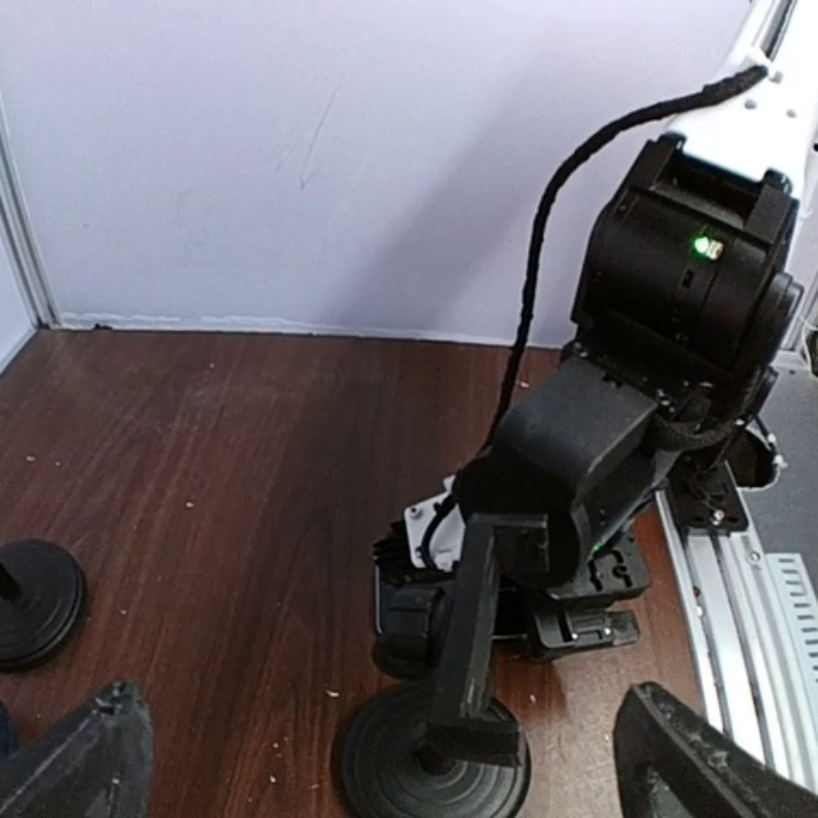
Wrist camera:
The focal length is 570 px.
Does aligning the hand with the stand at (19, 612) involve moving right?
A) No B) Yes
A) No

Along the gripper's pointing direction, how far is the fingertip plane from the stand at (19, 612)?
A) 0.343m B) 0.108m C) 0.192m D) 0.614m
C) 0.192m

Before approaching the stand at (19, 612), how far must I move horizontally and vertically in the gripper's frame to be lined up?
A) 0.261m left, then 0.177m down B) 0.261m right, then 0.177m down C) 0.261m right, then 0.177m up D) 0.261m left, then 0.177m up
A) 0.261m left, then 0.177m down

